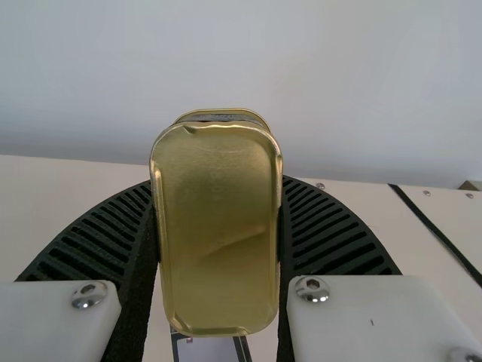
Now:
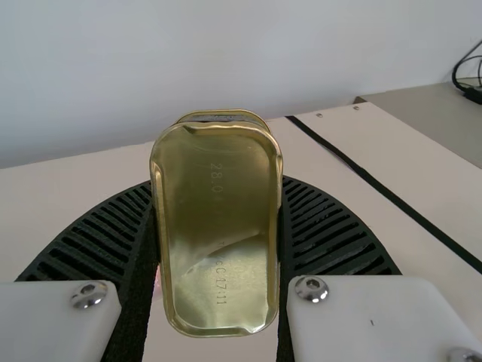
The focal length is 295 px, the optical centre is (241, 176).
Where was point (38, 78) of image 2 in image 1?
[158, 77]
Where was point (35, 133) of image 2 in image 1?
[134, 131]
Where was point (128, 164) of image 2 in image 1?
hidden
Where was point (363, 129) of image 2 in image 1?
[478, 221]
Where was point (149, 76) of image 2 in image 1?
[263, 102]
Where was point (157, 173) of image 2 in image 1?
moved
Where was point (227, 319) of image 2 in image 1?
moved
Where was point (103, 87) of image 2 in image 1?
[215, 102]
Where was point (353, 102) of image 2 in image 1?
[461, 186]
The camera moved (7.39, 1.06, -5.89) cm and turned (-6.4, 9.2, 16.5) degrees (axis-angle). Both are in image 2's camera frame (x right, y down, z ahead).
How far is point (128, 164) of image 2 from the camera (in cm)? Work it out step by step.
In image 1: hidden, so can't triangulate
Depth ~ 44.1 cm
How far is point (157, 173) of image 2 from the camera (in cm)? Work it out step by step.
In image 1: it moved, so can't triangulate
Depth ~ 10.5 cm
